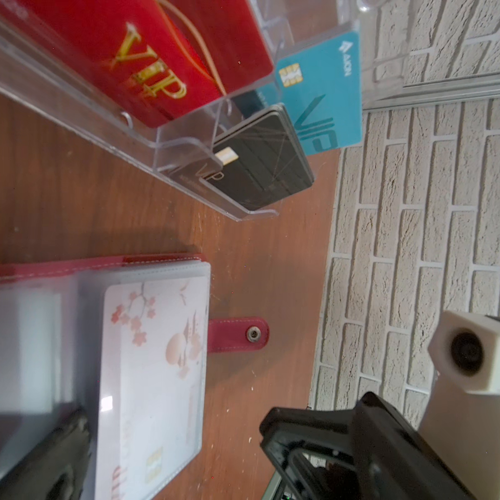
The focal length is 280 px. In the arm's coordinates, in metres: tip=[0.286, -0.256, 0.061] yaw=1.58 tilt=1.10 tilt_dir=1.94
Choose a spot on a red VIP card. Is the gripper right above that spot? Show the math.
Red VIP card: at (124, 42)
Spot straight below the gripper: (149, 396)
Gap right in the image ≈ -0.012 m
Gap up in the image ≈ 0.108 m
Image right, in the arm's axes = (cos(yaw), sin(yaw)) = (cos(1.58), sin(1.58)) = (-0.009, 1.000)
Image up, in the arm's axes = (-sin(yaw), cos(yaw)) = (-1.000, -0.009)
Move = gap right × image right + gap up × image up = -0.012 × (-0.009, 1.000) + 0.108 × (-1.000, -0.009) = (-0.108, -0.013) m
New position = tip + move = (0.286, -0.256) + (-0.108, -0.013) = (0.178, -0.269) m
Length of the move = √((-0.108)² + (-0.013)²) = 0.109 m
Lined up (within 0.02 m)? 0.109 ≥ 0.02, so no
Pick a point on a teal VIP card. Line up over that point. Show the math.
Teal VIP card: at (318, 89)
Spot straight below the gripper: (149, 396)
Gap right in the image ≈ 0.065 m
Gap up in the image ≈ 0.116 m
Image right, in the arm's axes = (cos(yaw), sin(yaw)) = (cos(1.58), sin(1.58)) = (-0.009, 1.000)
Image up, in the arm's axes = (-sin(yaw), cos(yaw)) = (-1.000, -0.009)
Move = gap right × image right + gap up × image up = 0.065 × (-0.009, 1.000) + 0.116 × (-1.000, -0.009) = (-0.117, 0.064) m
New position = tip + move = (0.286, -0.256) + (-0.117, 0.064) = (0.169, -0.192) m
Length of the move = √((-0.117)² + 0.064²) = 0.133 m
Lined up before moving (within 0.02 m)? 0.133 ≥ 0.02, so no
